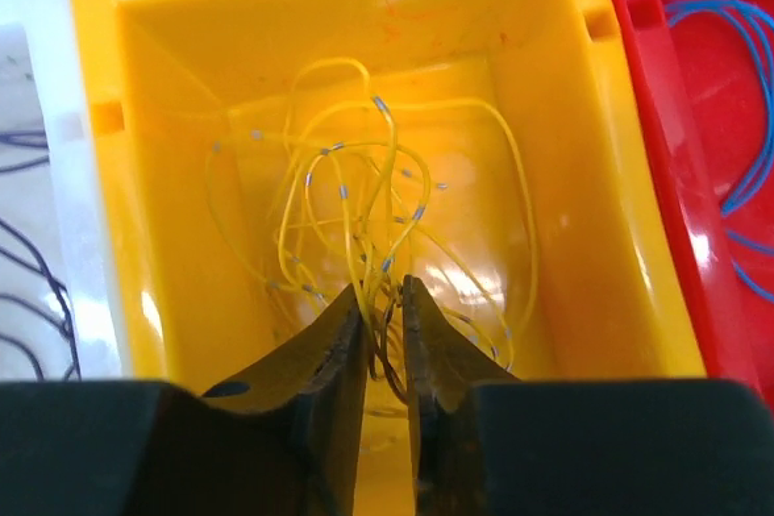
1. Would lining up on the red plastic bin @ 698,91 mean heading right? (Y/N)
Y
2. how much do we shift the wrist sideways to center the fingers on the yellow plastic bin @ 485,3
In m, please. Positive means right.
0.028
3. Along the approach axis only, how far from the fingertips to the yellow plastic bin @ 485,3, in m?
0.059
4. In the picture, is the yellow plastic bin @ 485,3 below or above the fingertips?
above
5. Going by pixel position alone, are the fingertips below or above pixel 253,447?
above
